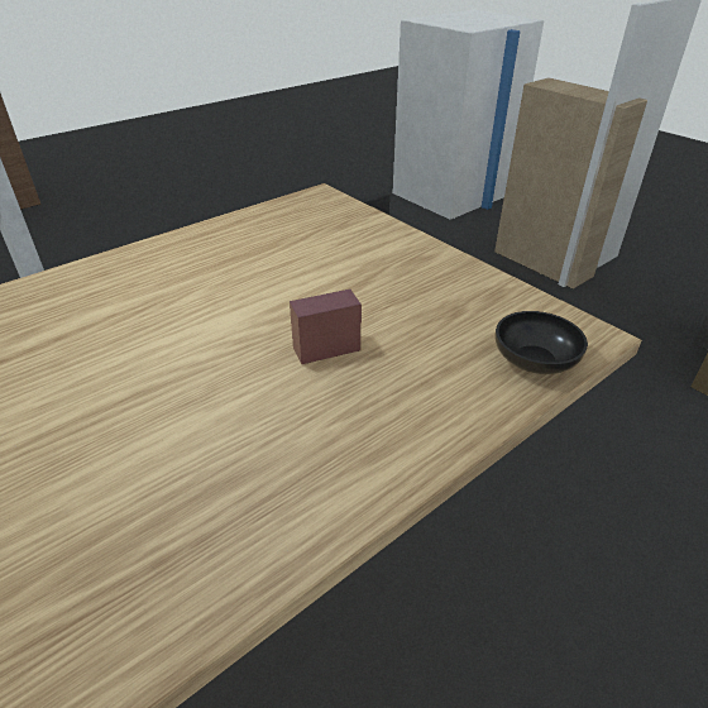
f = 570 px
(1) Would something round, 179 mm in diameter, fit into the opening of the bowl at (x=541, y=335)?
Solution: No
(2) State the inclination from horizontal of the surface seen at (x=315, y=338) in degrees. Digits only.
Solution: 90
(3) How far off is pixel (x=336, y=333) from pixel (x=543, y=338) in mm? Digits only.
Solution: 302
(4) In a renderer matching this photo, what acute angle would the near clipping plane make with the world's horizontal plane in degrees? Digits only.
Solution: 51
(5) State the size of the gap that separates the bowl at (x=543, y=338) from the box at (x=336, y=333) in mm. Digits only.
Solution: 186
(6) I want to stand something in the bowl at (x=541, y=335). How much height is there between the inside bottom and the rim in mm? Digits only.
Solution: 38
